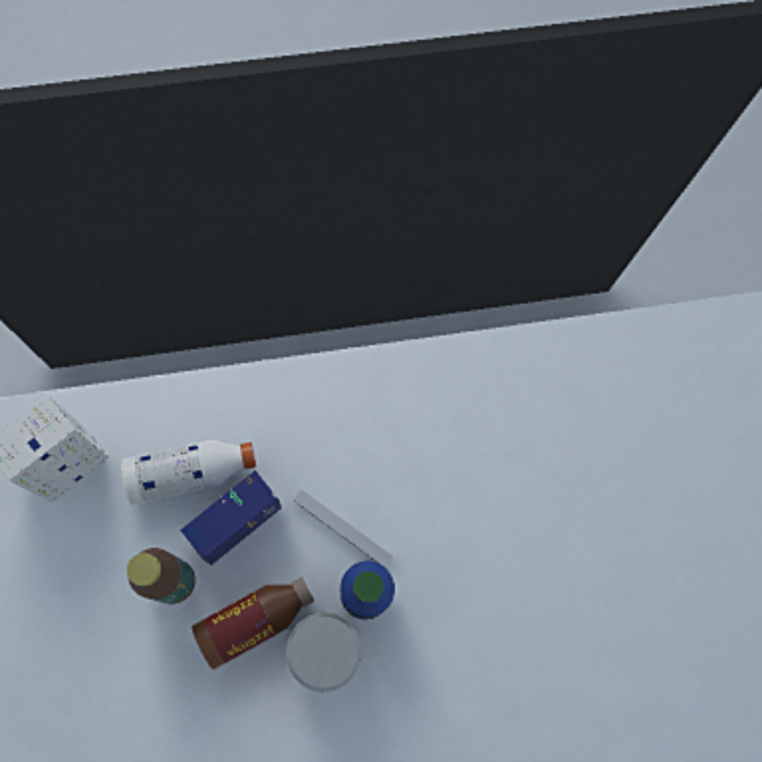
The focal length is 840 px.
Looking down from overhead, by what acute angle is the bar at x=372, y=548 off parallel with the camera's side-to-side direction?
~35°

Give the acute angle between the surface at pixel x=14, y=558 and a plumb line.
~90°

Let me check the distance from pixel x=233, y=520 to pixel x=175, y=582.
~9.4 centimeters

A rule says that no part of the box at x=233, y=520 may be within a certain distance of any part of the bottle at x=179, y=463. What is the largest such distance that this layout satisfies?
~1.1 centimeters

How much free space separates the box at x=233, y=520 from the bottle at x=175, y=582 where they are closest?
~1.8 centimeters

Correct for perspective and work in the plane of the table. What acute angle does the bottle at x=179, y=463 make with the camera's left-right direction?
~13°

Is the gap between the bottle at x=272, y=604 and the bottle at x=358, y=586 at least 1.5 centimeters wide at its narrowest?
Yes

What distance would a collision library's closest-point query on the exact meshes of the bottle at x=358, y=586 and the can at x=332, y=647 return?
~1.0 centimeters

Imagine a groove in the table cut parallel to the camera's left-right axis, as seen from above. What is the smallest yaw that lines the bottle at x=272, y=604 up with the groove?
~29°

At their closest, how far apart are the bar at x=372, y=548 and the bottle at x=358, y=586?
~0.7 centimeters

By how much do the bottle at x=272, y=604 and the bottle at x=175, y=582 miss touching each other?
~3.1 centimeters

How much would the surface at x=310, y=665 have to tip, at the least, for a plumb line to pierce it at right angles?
~0°

